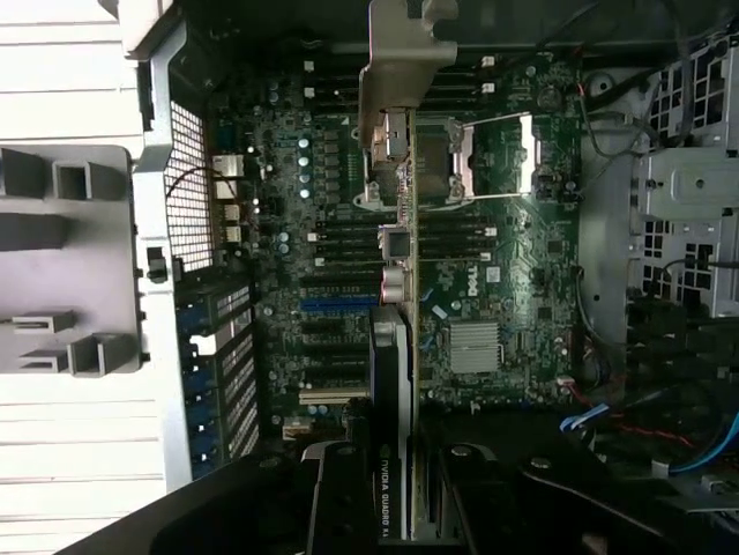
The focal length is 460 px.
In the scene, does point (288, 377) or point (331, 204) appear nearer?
point (331, 204)

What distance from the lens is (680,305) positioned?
0.359 metres

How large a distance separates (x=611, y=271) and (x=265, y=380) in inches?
12.86

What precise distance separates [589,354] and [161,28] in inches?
15.89

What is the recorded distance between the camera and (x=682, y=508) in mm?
316

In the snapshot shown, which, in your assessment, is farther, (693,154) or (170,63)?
(693,154)

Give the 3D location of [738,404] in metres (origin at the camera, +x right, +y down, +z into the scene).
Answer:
(0.261, 0.085, 0.317)

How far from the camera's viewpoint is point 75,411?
17.12 inches

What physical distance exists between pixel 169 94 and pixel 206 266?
0.131 m

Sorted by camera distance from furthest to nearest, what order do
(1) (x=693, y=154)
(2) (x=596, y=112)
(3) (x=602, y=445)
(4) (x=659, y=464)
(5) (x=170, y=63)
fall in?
(2) (x=596, y=112)
(3) (x=602, y=445)
(4) (x=659, y=464)
(1) (x=693, y=154)
(5) (x=170, y=63)

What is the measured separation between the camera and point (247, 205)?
382 millimetres

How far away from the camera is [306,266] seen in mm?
396

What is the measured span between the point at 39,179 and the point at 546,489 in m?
0.467

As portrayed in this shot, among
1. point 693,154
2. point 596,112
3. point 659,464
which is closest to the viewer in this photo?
point 693,154

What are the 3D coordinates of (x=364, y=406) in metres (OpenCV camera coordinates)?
(-0.001, 0.039, 0.145)

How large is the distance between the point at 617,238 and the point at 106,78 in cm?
47.2

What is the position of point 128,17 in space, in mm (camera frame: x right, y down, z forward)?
(-124, -137, 232)

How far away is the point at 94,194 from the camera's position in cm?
36.9

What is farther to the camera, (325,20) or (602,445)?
(602,445)

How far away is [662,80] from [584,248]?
0.488 feet

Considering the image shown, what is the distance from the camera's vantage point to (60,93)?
397 millimetres

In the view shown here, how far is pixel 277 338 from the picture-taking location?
405 mm

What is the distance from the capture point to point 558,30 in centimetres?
33.6
